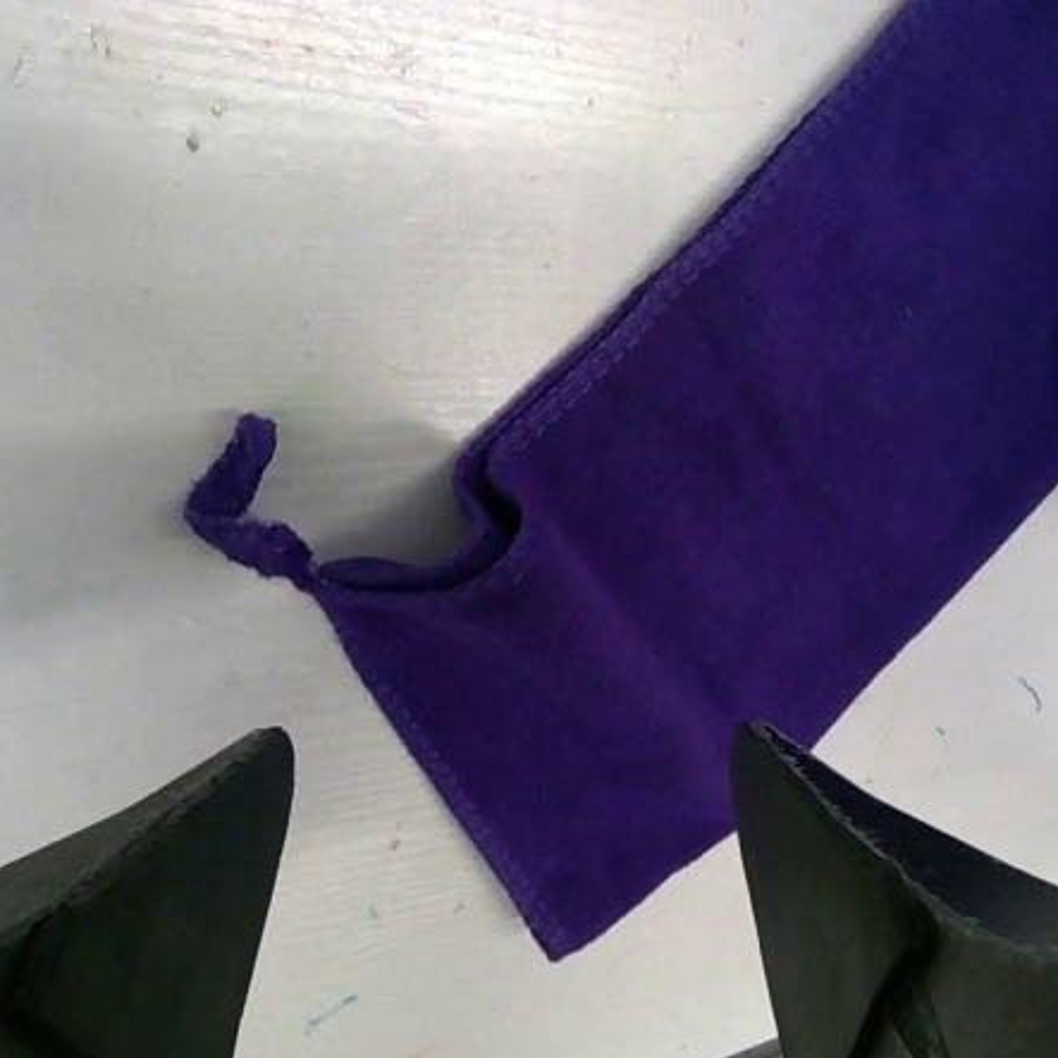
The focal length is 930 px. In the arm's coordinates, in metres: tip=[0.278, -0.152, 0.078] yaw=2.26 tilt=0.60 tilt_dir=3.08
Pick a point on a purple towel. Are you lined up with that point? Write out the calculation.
Purple towel: at (813, 454)
Where the gripper would land if lowered vertically: (403, 591)
Offset right in the picture ~ 0.108 m
Offset up in the picture ~ 0.017 m
Picture right, in the arm's axes = (cos(yaw), sin(yaw)) = (cos(2.26), sin(2.26)) = (-0.636, 0.772)
Picture up, in the arm's axes = (-sin(yaw), cos(yaw)) = (-0.772, -0.636)
Move = offset right * picture right + offset up * picture up = 0.108 * (-0.636, 0.772) + 0.017 * (-0.772, -0.636) = (-0.082, 0.073) m
Target = tip + move = (0.278, -0.152) + (-0.082, 0.073) = (0.196, -0.079) m
Distance to move = sqrt((-0.082)**2 + 0.073**2) = 0.110 m
Lined up (within 0.02 m)? 0.110 >= 0.02, so no
